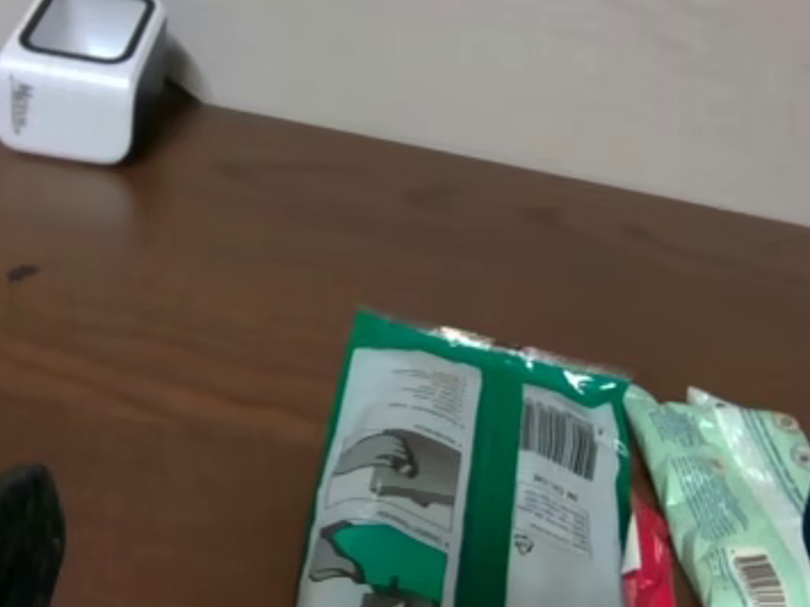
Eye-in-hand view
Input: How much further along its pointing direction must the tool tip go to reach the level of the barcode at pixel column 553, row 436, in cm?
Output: about 19.0 cm
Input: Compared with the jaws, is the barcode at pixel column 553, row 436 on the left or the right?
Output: right
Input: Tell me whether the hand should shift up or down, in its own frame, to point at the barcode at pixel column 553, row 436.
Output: down
